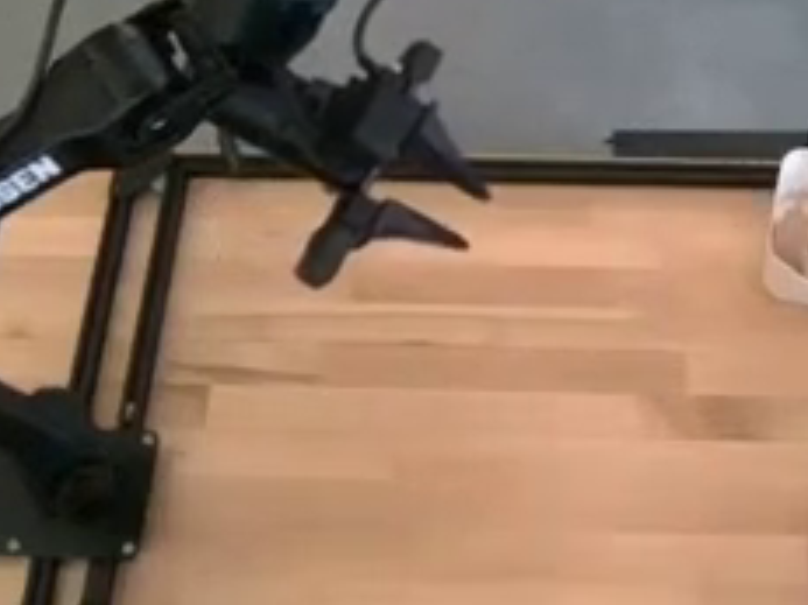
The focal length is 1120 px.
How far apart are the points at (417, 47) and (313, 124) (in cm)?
9.5
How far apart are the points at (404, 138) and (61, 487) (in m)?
0.427
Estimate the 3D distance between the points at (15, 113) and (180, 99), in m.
0.098
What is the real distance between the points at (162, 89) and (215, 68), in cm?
3.6
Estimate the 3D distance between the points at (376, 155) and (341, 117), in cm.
3.2
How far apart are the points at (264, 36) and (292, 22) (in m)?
0.019
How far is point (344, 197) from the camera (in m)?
0.744
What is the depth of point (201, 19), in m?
0.683
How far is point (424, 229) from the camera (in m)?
0.757
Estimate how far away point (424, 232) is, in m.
0.759
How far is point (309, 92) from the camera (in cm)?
72.2
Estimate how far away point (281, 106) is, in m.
0.715
